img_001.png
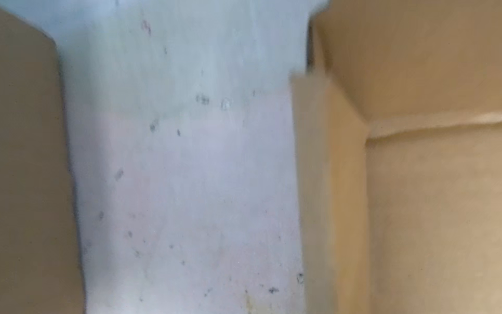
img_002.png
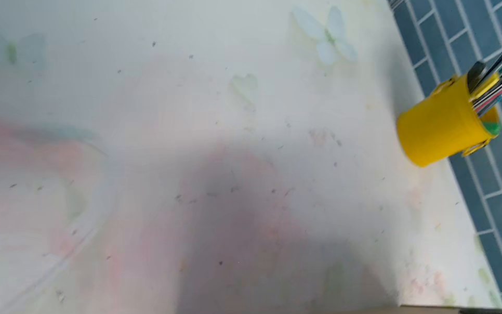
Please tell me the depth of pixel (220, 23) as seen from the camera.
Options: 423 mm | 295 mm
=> 423 mm
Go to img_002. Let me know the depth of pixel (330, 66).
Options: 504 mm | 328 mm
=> 504 mm
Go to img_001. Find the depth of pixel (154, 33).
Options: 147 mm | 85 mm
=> 147 mm
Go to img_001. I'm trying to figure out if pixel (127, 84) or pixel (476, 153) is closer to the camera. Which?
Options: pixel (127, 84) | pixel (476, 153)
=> pixel (476, 153)
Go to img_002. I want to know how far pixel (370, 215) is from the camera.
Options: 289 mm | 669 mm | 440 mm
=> 440 mm
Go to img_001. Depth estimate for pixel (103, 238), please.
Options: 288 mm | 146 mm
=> 146 mm
